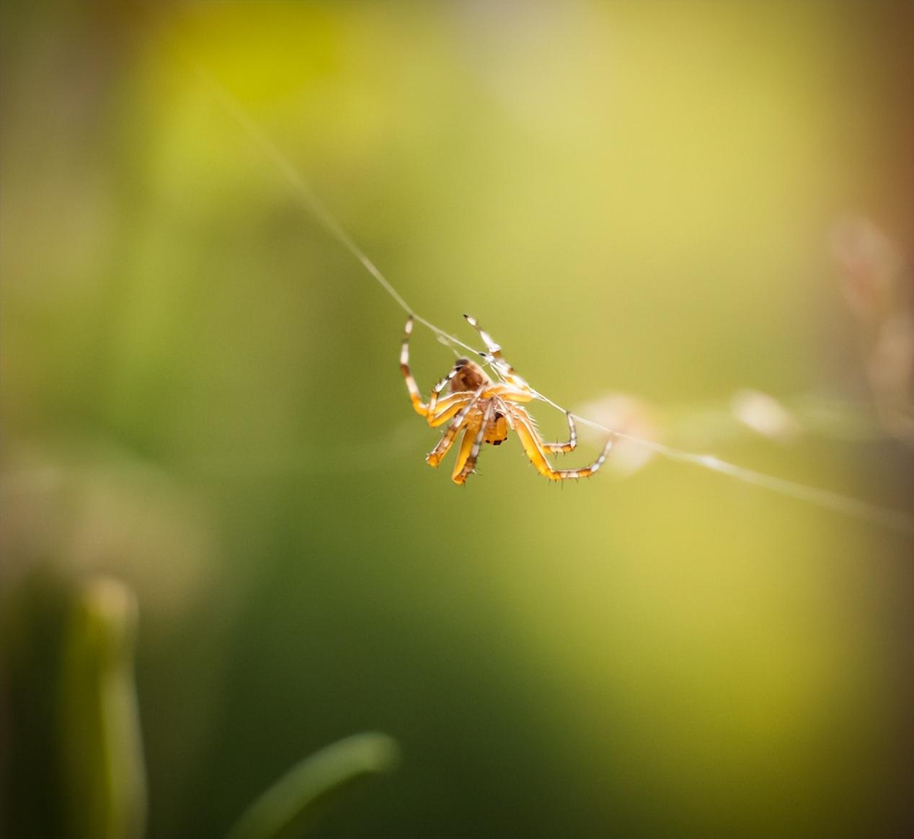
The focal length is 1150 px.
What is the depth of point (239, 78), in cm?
8.4
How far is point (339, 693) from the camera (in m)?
0.10
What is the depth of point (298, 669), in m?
0.10
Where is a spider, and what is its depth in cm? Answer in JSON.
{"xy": [486, 413], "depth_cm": 7.7}
